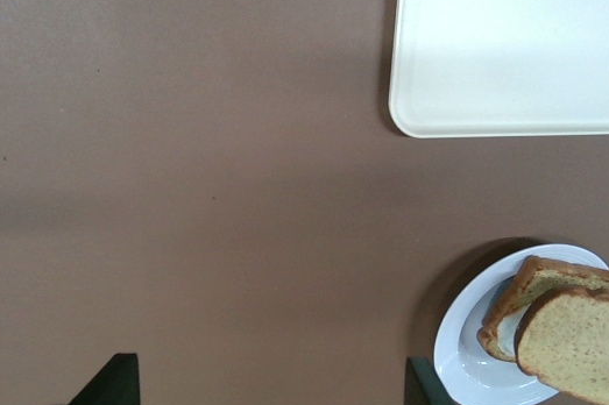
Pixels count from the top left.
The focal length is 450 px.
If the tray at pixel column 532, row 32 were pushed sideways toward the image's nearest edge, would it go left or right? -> right
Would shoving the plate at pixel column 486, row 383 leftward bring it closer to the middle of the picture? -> yes
